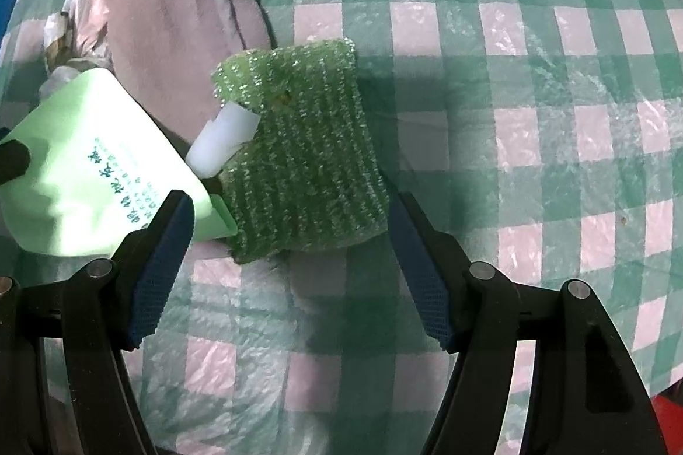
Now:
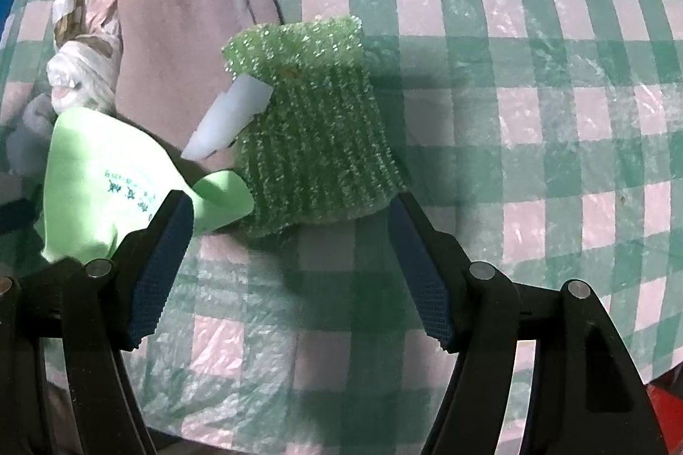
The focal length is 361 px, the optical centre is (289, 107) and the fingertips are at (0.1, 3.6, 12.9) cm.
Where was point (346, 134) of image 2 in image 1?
[334, 163]
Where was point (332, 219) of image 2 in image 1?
[321, 247]
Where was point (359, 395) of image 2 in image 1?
[349, 416]
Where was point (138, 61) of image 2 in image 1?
[128, 86]
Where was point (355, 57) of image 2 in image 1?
[346, 82]
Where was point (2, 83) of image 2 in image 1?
out of view
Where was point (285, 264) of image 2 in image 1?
[276, 288]
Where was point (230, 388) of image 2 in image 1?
[223, 406]
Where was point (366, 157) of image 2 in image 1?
[356, 187]
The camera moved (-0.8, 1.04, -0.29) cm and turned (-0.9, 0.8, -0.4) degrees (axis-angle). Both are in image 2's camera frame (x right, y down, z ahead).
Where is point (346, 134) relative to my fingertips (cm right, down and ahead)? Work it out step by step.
In image 1: (334, 163)
Lens distortion: small
Without the rotation = (334, 163) rotated by (0.9, -0.8, 0.4) degrees = (328, 157)
Disparity in y = 157 - 134 = 23 px
Pixels from centre = 157 - 107 = 50 px
Depth = (focal length · move down - pixels from centre · move ahead) / disparity = (361 · 1.04 - 50 · (-0.29)) / 23 = (375.44 - (-14.5)) / 23 = 389.94 / 23 = 17.0 cm
Right of the camera = (x - centre x) · depth / focal length = (346 - 289) · 17.0 / 361 = 2.7 cm
Down from the camera = (y - centre y) · depth / focal length = (134 - 107) · 17.0 / 361 = 1.3 cm
Offset = (right, down, depth) - fingertips = (2.7, 1.3, 17.0) - (0.1, 3.6, 12.9) = (2.6, -2.3, 4.1) cm
Between the fingers? no
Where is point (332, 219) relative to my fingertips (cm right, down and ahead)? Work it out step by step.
In image 1: (321, 247)
Lens distortion: too large to triangulate
Depth ≈ 17.3 cm
Right of the camera ≈ 2.1 cm
Down from the camera ≈ 5.6 cm
Offset = (right, down, depth) - fingertips = (2.1, 5.6, 17.3) - (0.1, 3.6, 12.9) = (2.0, 2.0, 4.4) cm
Between the fingers? no
